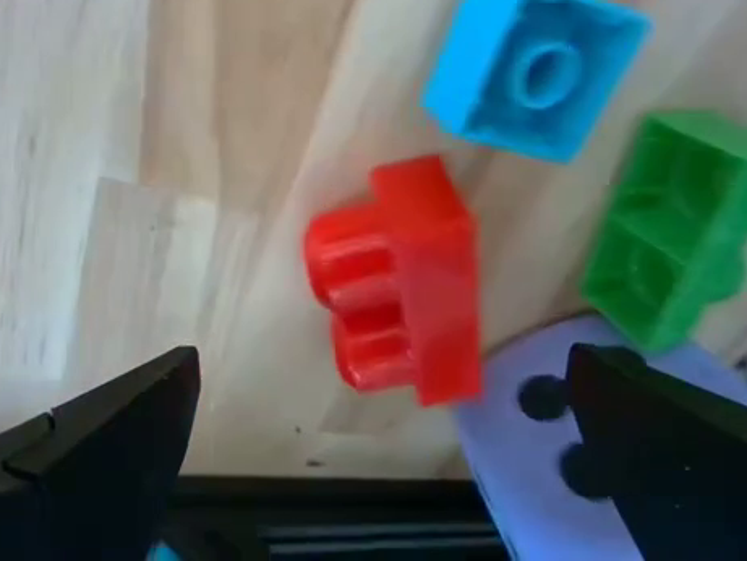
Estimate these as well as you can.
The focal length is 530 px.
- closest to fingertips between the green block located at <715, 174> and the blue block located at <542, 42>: blue block
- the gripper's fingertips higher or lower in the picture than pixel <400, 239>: lower
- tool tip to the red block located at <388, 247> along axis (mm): 14
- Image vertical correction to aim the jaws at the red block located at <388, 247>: up
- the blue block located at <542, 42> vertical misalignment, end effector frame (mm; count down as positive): -63
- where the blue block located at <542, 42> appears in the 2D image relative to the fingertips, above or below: above
